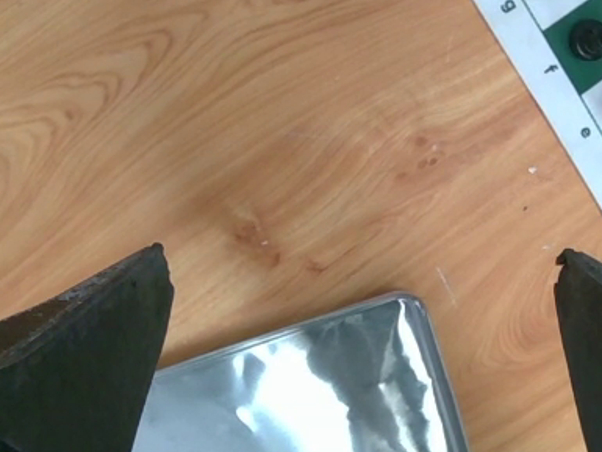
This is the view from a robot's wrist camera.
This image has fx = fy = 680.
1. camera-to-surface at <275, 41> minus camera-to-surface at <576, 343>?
Relative to the camera, the surface at <275, 41> is deeper than the surface at <576, 343> by 17.3 centimetres.
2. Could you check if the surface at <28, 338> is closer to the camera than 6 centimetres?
No
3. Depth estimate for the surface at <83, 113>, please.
The camera sees the surface at <83, 113> at a depth of 30.8 centimetres.
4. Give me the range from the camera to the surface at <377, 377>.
The surface at <377, 377> appears at a camera distance of 33.6 centimetres.
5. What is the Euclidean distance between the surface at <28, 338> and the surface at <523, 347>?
The actual distance between the surface at <28, 338> and the surface at <523, 347> is close to 29.0 centimetres.
